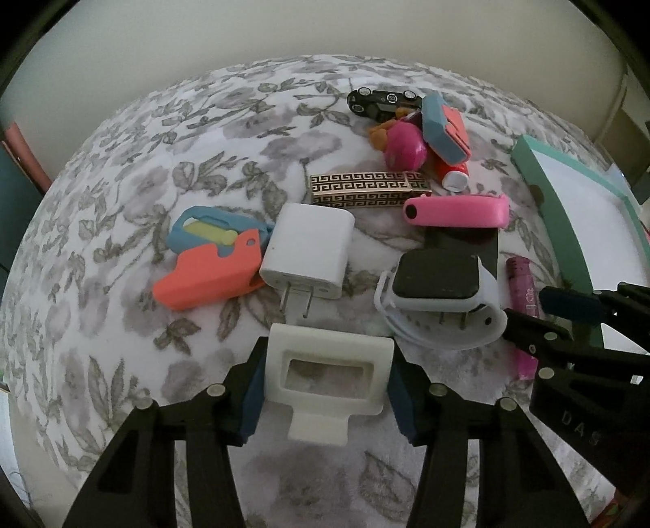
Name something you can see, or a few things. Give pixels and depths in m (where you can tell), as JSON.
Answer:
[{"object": "rectangular window", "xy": [327, 368]}, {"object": "white-strapped smartwatch", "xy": [441, 284], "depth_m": 0.090}, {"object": "white plug-in charger cube", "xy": [307, 252], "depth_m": 0.120}, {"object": "grey-flowered fleece blanket", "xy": [163, 171], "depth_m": 0.198}]

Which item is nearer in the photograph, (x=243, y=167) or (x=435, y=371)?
(x=435, y=371)

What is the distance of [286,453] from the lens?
0.102 metres

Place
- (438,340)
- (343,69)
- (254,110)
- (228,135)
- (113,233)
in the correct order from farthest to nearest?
1. (343,69)
2. (254,110)
3. (228,135)
4. (113,233)
5. (438,340)

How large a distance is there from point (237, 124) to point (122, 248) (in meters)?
0.170

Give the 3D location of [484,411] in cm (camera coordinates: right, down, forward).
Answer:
(5.5, 4.5, 6.3)

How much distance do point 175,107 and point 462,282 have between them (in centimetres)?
44.6

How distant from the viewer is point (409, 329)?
0.384 ft

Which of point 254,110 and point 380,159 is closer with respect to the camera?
point 380,159

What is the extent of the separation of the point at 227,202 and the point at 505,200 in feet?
0.608

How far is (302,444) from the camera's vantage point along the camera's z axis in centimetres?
10.4

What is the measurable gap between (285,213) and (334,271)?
0.139 feet

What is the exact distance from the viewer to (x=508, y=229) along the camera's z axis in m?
0.151

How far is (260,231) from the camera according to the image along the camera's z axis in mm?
136

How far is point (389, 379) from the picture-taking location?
0.095 metres

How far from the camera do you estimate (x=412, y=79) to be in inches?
10.36

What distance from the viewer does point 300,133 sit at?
20.3 cm

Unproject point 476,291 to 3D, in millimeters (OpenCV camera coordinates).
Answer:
(57, 4, 81)
